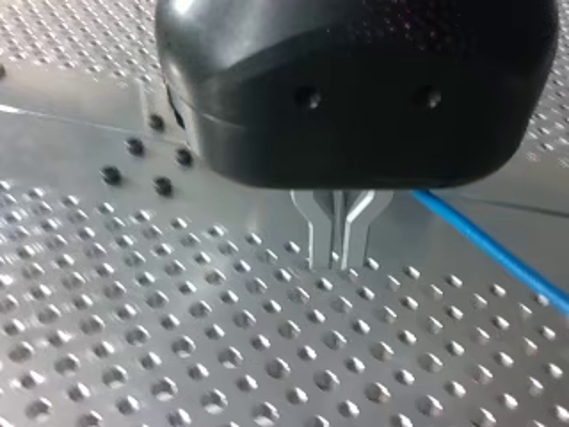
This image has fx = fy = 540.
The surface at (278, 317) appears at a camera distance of 24 cm.
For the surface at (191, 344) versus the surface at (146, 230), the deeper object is the surface at (146, 230).
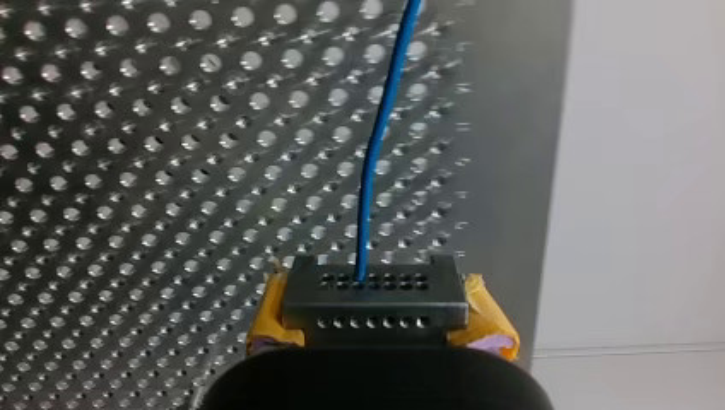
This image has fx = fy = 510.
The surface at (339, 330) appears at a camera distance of 12 cm.
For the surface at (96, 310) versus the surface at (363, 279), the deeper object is the surface at (96, 310).
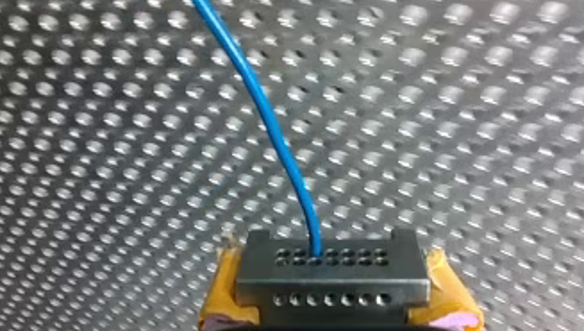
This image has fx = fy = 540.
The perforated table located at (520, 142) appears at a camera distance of 27 cm.
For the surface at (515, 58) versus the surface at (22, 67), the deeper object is the surface at (22, 67).
